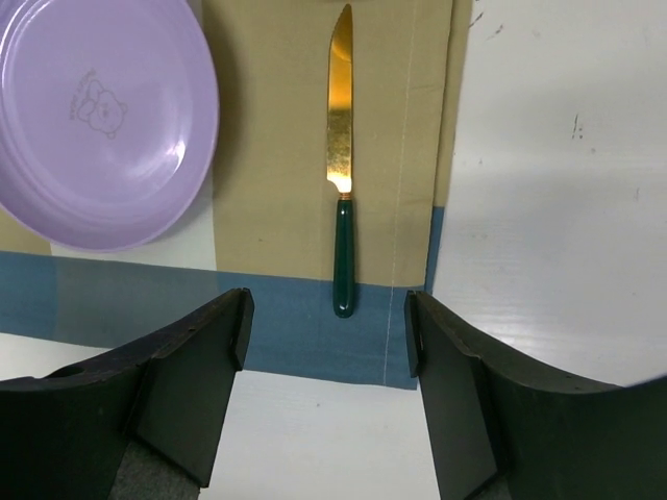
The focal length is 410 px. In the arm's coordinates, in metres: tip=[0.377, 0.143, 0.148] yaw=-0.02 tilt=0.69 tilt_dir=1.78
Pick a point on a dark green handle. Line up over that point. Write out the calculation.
Dark green handle: at (344, 257)
Where the gripper would land: (371, 237)
Gap right in the picture ~ -0.018 m
Gap up in the picture ~ -0.014 m
Picture right, in the arm's axes = (cos(yaw), sin(yaw)) = (cos(-0.02), sin(-0.02)) = (1.000, -0.020)
Picture up, in the arm's axes = (-sin(yaw), cos(yaw)) = (0.020, 1.000)
Move = gap right * picture right + gap up * picture up = -0.018 * (1.000, -0.020) + (-0.014) * (0.020, 1.000) = (-0.018, -0.014) m
Goal = tip + move = (0.377, 0.143) + (-0.018, -0.014) = (0.359, 0.129) m
Distance to move = sqrt((-0.018)**2 + (-0.014)**2) = 0.023 m
Lined up to begin with (within 0.02 m)? 0.023 >= 0.02, so no
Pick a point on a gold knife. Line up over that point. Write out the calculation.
Gold knife: at (339, 117)
Where the gripper would land: (371, 237)
Gap right in the picture ~ -0.022 m
Gap up in the picture ~ 0.077 m
Picture right, in the arm's axes = (cos(yaw), sin(yaw)) = (cos(-0.02), sin(-0.02)) = (1.000, -0.020)
Picture up, in the arm's axes = (-sin(yaw), cos(yaw)) = (0.020, 1.000)
Move = gap right * picture right + gap up * picture up = -0.022 * (1.000, -0.020) + 0.077 * (0.020, 1.000) = (-0.020, 0.077) m
Goal = tip + move = (0.377, 0.143) + (-0.020, 0.077) = (0.357, 0.220) m
Distance to move = sqrt((-0.020)**2 + 0.077**2) = 0.080 m
Lined up to begin with (within 0.02 m)? 0.080 >= 0.02, so no
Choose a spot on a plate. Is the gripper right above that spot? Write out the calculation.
Plate: at (109, 109)
Where the gripper would land: (371, 237)
Gap right in the picture ~ -0.184 m
Gap up in the picture ~ 0.085 m
Picture right, in the arm's axes = (cos(yaw), sin(yaw)) = (cos(-0.02), sin(-0.02)) = (1.000, -0.020)
Picture up, in the arm's axes = (-sin(yaw), cos(yaw)) = (0.020, 1.000)
Move = gap right * picture right + gap up * picture up = -0.184 * (1.000, -0.020) + 0.085 * (0.020, 1.000) = (-0.182, 0.089) m
Goal = tip + move = (0.377, 0.143) + (-0.182, 0.089) = (0.195, 0.232) m
Distance to move = sqrt((-0.182)**2 + 0.089**2) = 0.203 m
Lined up (within 0.02 m)? 0.203 >= 0.02, so no
